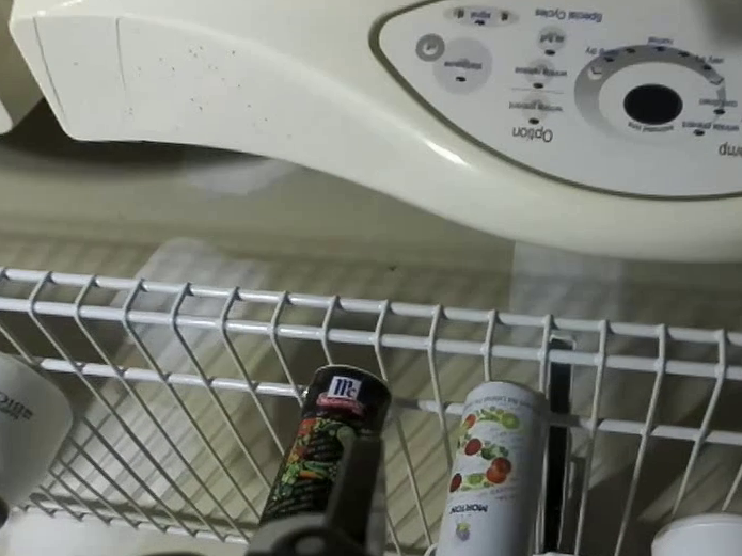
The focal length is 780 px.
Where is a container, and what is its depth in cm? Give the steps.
Position in the image: (488, 482)
Edges: (452, 469), (541, 487)
Size in the image = √((541 − 452)² + (487 − 469)²) = 91 px
Real size ≈ 3.9 cm
Depth = focal length × real size ÷ size in the image = 780 × 3.9 ÷ 91 = 33.4 cm
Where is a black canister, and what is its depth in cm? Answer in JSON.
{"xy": [313, 449], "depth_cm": 34.4}
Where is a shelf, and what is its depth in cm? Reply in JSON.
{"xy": [404, 310], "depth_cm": 36.5}
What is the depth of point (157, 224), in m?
0.890
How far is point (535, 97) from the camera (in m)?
0.484
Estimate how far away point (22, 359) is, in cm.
42.5
